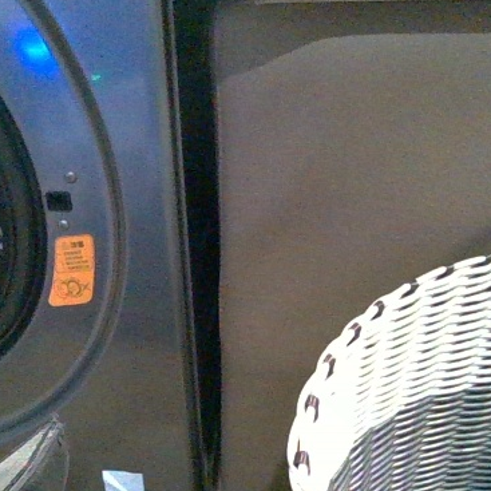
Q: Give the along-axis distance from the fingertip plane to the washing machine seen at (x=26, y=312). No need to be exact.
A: 12in
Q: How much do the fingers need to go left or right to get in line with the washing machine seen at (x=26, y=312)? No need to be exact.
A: 7in left
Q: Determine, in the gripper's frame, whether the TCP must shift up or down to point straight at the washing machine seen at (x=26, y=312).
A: down
